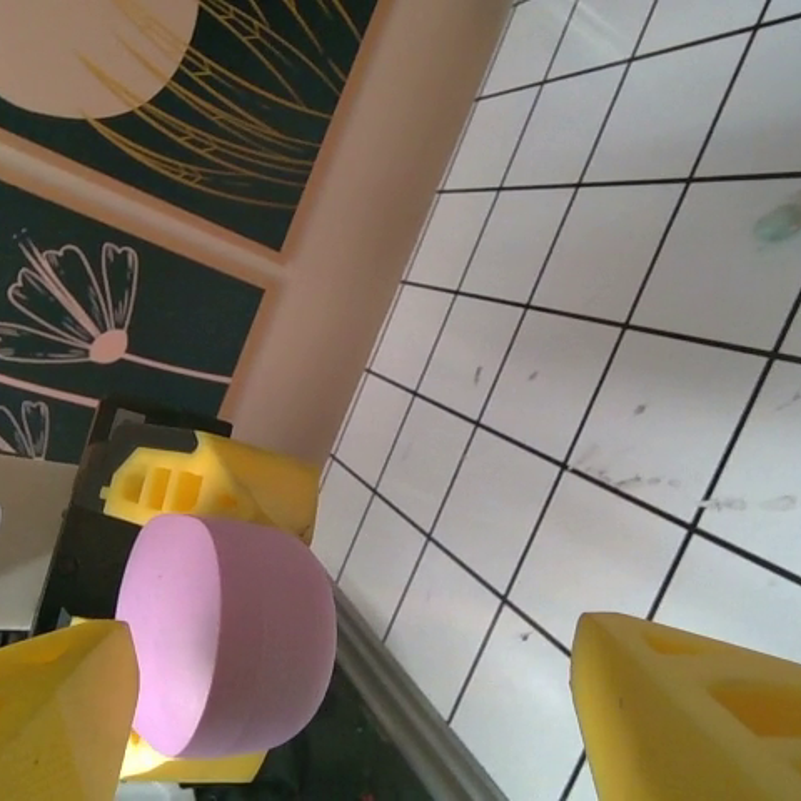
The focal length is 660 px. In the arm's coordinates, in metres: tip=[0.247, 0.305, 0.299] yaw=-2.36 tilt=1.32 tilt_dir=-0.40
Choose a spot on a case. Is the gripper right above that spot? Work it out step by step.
Case: pixel (231, 631)
Spot straight below the gripper: right of the image
Offset right in the image ≈ -0.020 m
Offset up in the image ≈ 0.007 m
Image right, in the arm's axes = (cos(yaw), sin(yaw)) = (cos(-2.36), sin(-2.36)) = (-0.710, -0.704)
Image up, in the arm's axes = (-sin(yaw), cos(yaw)) = (0.704, -0.710)
Move = offset right · image right + offset up · image up = -0.020 · (-0.710, -0.704) + 0.007 · (0.704, -0.710) = (0.019, 0.009) m
New position = tip + move = (0.247, 0.305) + (0.019, 0.009) = (0.266, 0.314) m
Distance to move = √(0.019² + 0.009²) = 0.021 m
Lined up (within 0.02 m)? 0.021 ≥ 0.02, so no
